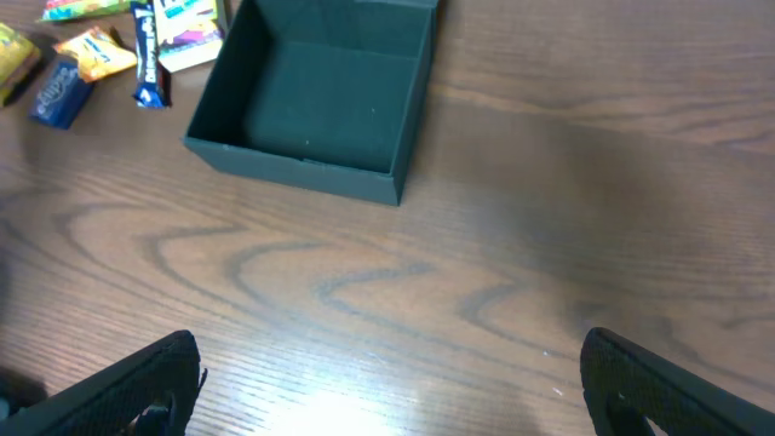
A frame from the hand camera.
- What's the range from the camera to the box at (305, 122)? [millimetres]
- About 435 millimetres
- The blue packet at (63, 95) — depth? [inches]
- About 17.6 inches
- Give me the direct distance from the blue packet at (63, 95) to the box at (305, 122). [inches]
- About 11.2 inches
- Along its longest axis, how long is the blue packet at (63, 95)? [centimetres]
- About 6.9 centimetres
